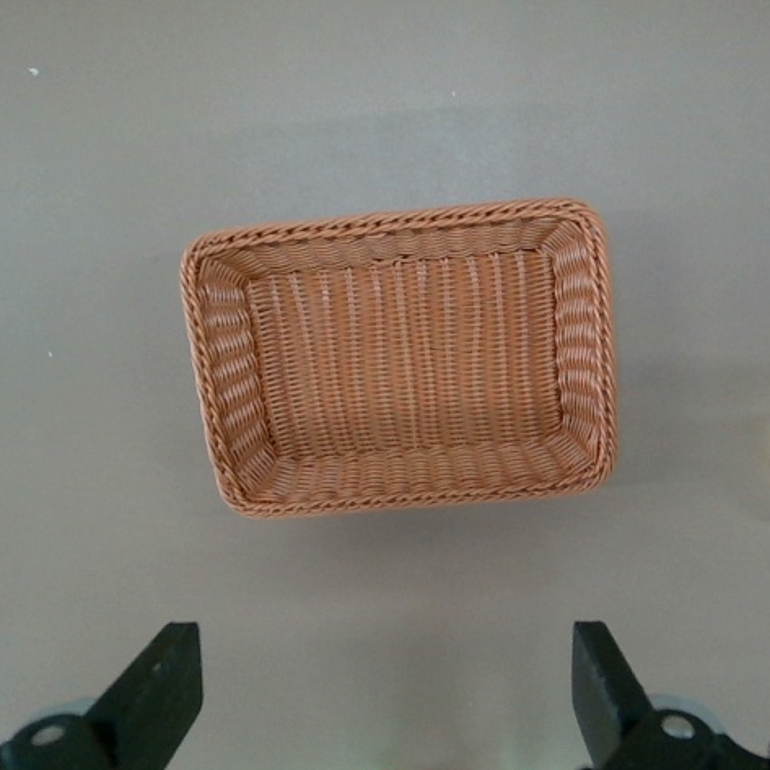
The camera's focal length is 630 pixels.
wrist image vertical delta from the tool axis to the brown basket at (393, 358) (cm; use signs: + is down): -6.1
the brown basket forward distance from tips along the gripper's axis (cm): 41.5
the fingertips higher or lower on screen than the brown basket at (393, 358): lower
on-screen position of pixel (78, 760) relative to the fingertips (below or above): below
